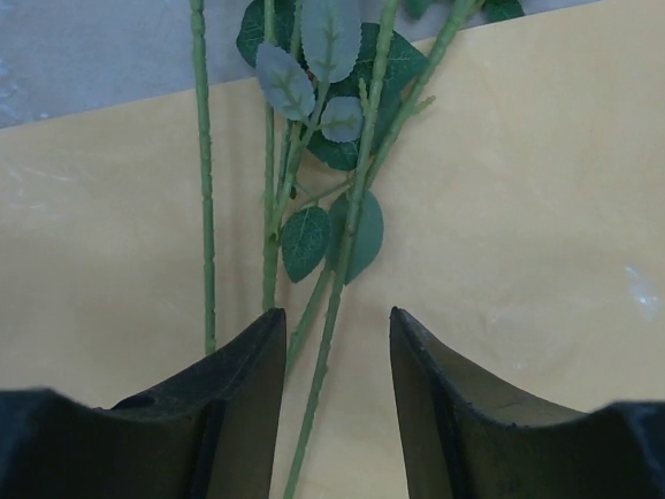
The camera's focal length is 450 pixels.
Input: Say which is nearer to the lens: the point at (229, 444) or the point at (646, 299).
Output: the point at (229, 444)
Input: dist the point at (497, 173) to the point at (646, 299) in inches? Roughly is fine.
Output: roughly 4 inches
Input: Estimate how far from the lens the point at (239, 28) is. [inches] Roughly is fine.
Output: roughly 8 inches
